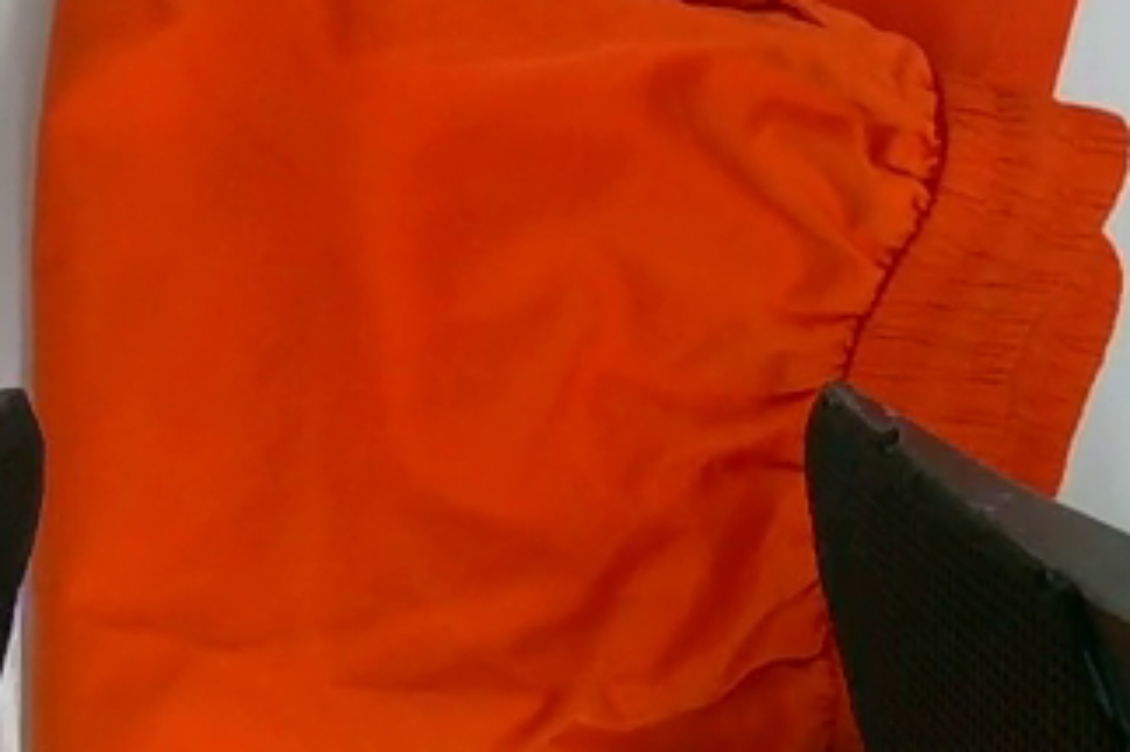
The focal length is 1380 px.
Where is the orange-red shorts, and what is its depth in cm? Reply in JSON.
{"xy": [519, 120], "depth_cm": 30.5}
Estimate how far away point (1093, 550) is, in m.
0.10
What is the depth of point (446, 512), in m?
0.31
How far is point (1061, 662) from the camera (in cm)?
8.8
